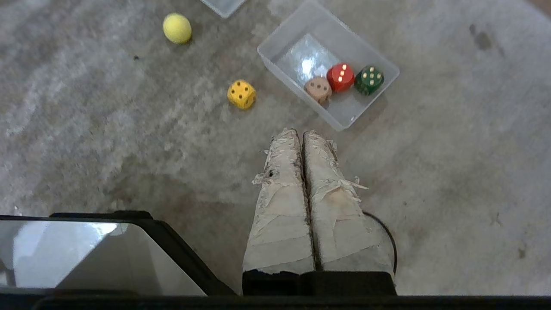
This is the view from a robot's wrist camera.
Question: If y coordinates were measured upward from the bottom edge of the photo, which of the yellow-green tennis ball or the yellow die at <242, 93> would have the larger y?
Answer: The yellow-green tennis ball

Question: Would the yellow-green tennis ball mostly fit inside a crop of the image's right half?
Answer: No

